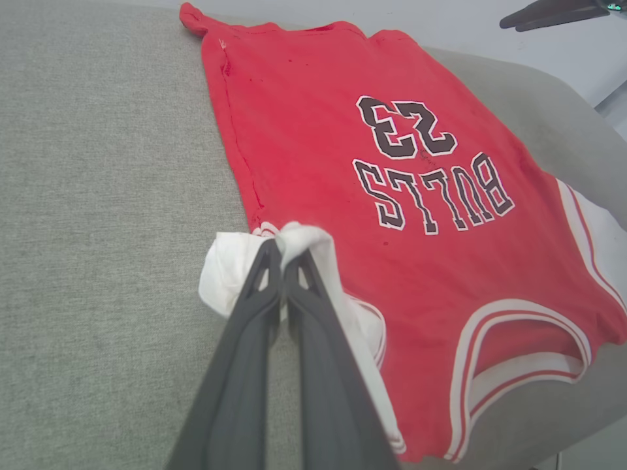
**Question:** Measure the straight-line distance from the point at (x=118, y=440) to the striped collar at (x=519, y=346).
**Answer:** 26.6 centimetres

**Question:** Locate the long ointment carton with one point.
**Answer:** No long ointment carton in view

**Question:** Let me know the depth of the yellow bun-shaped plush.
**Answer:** Not in the image

